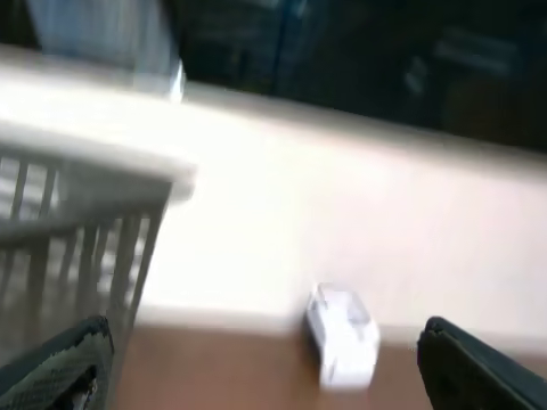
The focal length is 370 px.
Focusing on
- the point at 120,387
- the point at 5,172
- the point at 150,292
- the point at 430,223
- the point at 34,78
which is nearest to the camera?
the point at 5,172

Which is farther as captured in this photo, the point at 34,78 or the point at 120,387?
the point at 34,78

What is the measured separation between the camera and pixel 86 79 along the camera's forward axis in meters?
0.550

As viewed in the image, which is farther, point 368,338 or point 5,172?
point 368,338

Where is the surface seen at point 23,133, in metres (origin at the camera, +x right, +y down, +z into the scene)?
(-0.380, -0.108, 0.547)

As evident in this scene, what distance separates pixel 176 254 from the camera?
2.078ft

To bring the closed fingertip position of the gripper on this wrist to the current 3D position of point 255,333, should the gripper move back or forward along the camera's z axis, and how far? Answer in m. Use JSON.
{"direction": "forward", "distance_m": 0.498}

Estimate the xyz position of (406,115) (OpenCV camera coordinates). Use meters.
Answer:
(0.242, -0.164, 0.681)

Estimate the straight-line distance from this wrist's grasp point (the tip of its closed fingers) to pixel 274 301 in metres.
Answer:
0.608

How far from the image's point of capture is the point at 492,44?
682 millimetres

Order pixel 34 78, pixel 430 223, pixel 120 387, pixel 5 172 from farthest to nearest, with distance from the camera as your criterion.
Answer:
pixel 430 223 > pixel 34 78 > pixel 120 387 > pixel 5 172

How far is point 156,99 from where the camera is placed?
57.3cm

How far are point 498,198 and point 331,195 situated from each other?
34.5 cm

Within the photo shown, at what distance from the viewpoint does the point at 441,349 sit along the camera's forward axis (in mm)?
85

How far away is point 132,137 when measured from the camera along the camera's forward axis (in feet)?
1.894

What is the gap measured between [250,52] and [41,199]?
40.5 cm

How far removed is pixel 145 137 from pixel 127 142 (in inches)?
1.18

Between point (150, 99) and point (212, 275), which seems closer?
point (150, 99)

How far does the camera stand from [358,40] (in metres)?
0.637

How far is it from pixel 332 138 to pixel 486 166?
0.315 meters

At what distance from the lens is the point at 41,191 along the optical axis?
338 mm

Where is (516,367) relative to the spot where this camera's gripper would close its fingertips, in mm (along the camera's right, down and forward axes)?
(48, -4, -27)

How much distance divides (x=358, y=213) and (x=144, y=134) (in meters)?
0.394

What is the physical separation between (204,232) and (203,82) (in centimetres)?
25.0

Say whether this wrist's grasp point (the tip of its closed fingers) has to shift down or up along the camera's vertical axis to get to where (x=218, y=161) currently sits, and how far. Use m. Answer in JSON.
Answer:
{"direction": "up", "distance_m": 0.107}

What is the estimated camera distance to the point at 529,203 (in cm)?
74.7

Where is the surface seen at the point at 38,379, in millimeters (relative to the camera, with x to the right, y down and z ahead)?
(-43, 32, 65)
